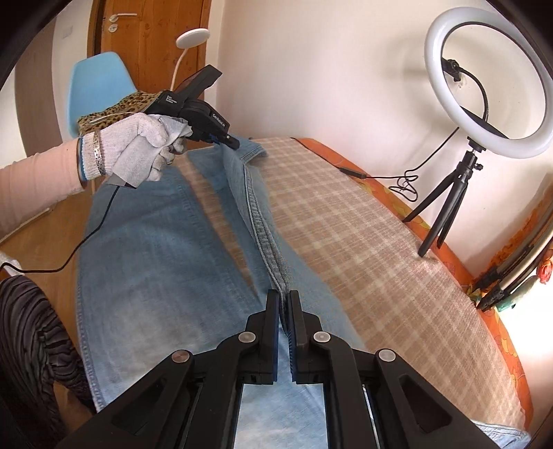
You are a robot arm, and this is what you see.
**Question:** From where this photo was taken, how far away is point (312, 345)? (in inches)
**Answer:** 2.9

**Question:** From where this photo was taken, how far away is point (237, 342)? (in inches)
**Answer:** 2.8

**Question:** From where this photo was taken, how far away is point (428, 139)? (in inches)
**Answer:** 12.6

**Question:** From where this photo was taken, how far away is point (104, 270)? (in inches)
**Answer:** 8.9

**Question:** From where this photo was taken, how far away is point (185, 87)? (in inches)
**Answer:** 8.8

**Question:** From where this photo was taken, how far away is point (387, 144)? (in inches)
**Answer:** 16.3

